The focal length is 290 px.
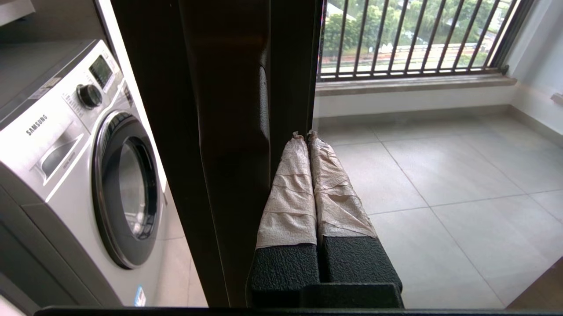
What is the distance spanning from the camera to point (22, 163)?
1.586 ft

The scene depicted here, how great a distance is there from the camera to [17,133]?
0.490 m

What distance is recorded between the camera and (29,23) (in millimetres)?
831

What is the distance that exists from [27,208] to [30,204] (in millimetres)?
11

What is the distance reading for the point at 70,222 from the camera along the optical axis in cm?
57.7

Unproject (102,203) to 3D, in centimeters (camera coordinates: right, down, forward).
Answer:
(-42.7, 9.9, 67.7)

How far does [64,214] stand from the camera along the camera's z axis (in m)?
0.562

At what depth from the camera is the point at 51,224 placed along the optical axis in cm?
55.0

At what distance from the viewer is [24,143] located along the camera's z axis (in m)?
0.496

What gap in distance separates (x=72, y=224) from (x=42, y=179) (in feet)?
0.377

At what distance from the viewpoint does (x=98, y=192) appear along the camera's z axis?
0.675 metres

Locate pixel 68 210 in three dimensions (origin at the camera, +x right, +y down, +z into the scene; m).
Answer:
(-0.432, 0.099, 0.575)

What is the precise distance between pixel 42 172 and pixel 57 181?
1.53 inches

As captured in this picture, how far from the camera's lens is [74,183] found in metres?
0.605

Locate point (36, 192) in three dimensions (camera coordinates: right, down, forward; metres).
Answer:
(-0.434, 0.054, 0.503)
